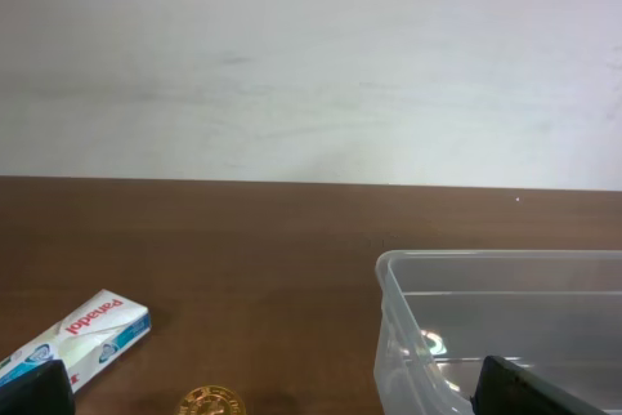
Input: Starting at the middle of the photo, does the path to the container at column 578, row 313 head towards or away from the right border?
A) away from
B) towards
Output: B) towards
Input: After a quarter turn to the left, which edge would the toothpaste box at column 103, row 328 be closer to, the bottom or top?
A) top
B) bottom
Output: B) bottom
